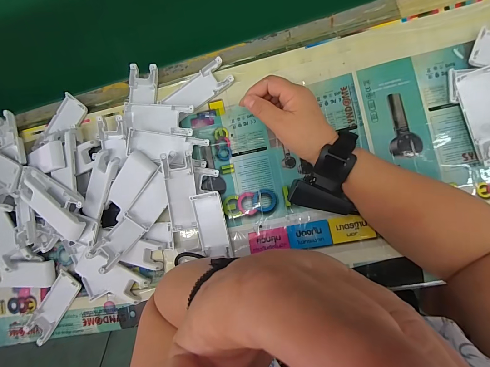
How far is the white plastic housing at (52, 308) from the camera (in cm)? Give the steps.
Opposite edges: (76, 280), (36, 343)
Real size ≈ 11.1 cm
Apparent size = √((76 - 36)² + (343 - 280)²) = 75 px
Focal length ≈ 270 px
Distance = focal length · real size / apparent size = 270 · 11.1 / 75 = 40.0 cm
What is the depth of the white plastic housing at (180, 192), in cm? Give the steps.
Opposite edges: (172, 152), (184, 230)
Real size ≈ 10.1 cm
Apparent size = √((184 - 172)² + (230 - 152)²) = 79 px
Distance = focal length · real size / apparent size = 270 · 10.1 / 79 = 34.5 cm
